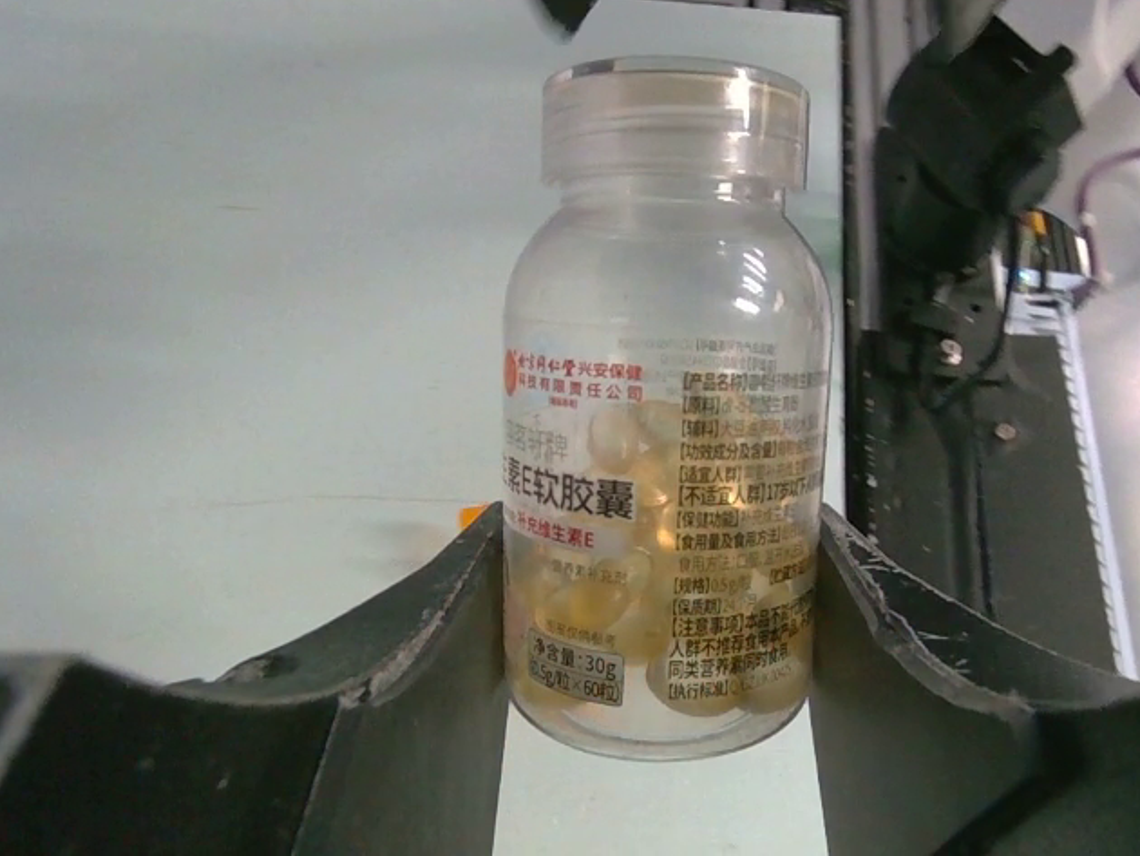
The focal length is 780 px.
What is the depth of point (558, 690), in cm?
11.0
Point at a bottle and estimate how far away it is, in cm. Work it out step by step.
Pixel: (670, 313)
Endpoints: (652, 759), (678, 59)
Apparent span = sqrt((678 - 652)**2 + (759 - 59)**2) = 700 px
Real span ~ 9.3 cm
Depth = focal length * real span / apparent span = 780 * 9.3 / 700 = 10.4 cm
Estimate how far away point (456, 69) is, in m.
0.56
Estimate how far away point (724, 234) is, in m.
0.10
